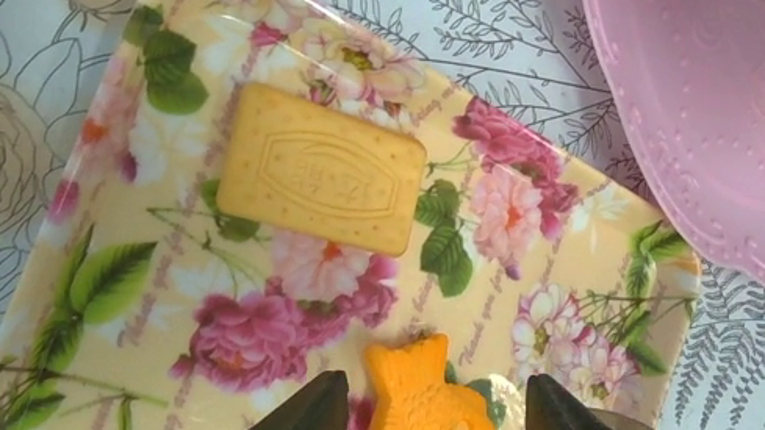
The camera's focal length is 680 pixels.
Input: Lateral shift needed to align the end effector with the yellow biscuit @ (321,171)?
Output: 3.3 cm left
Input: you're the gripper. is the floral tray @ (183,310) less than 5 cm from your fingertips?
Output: No
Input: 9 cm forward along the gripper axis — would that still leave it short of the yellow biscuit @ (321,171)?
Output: No
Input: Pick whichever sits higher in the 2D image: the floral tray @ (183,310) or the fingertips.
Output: The floral tray @ (183,310)
